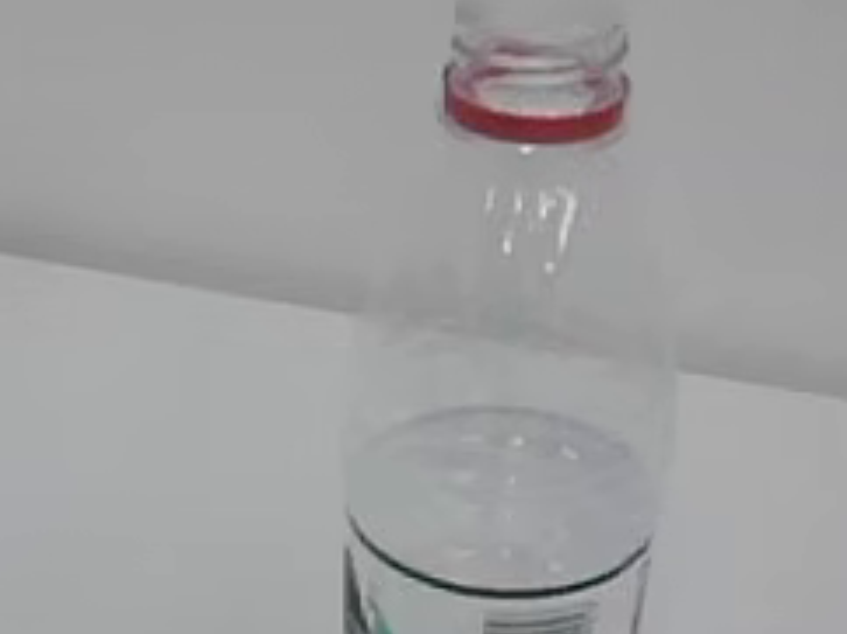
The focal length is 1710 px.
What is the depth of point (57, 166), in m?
0.668
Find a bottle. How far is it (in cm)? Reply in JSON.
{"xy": [512, 345], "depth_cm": 30.0}
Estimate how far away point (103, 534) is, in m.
0.533
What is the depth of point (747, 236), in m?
0.607
